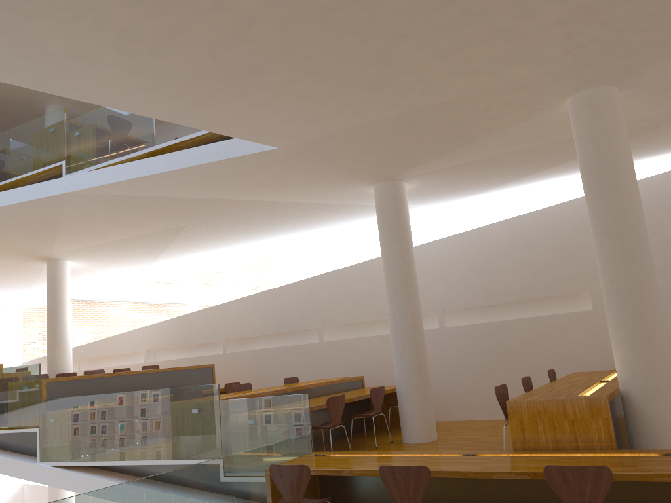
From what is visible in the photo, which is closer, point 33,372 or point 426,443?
point 426,443

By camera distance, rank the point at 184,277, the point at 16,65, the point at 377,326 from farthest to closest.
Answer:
the point at 184,277, the point at 377,326, the point at 16,65

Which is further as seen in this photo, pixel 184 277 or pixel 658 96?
pixel 184 277

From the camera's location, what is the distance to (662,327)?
184 inches

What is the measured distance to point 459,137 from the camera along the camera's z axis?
6.07 m

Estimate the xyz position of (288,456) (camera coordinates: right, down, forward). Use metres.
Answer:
(-0.43, 1.87, 5.29)

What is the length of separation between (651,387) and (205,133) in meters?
5.11

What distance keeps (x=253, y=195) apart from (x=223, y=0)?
15.7 feet

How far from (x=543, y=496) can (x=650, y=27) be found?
351 centimetres

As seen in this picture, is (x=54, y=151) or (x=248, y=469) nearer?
(x=248, y=469)

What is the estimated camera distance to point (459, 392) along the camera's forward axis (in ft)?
28.3

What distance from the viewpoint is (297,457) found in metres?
5.38

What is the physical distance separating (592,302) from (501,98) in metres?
3.90

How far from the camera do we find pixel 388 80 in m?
4.62

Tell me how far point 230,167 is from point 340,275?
371 cm

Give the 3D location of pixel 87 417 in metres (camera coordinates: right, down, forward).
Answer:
(-2.98, 2.00, 6.98)

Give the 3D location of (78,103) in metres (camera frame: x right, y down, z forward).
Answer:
(-5.17, -2.97, 11.68)

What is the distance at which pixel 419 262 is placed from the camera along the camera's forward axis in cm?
918

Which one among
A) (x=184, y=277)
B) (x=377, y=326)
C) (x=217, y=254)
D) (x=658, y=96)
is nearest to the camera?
(x=658, y=96)

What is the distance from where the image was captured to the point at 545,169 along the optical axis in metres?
7.52

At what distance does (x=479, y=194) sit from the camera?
27.8ft

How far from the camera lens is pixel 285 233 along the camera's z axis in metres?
10.00

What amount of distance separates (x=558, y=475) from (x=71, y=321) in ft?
32.6
